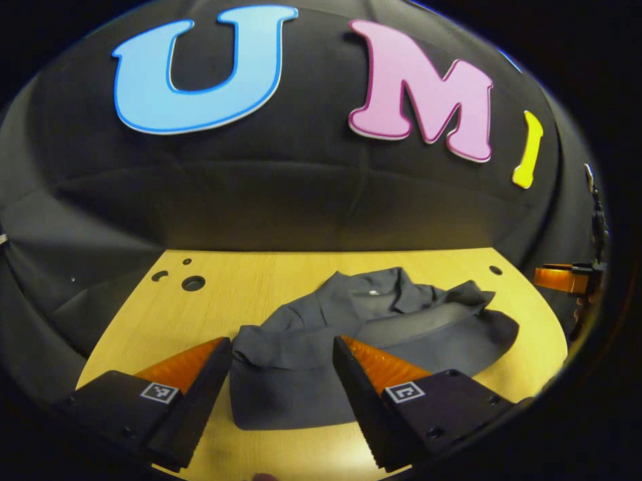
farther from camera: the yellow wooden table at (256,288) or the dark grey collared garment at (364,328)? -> the yellow wooden table
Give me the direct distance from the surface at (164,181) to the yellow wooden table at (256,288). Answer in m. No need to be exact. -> 0.30m
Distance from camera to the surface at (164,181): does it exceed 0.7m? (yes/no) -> no
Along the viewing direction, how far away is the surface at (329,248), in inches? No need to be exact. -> 21in
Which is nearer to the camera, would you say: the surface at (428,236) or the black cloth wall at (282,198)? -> the black cloth wall at (282,198)
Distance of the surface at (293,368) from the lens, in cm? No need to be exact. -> 26cm
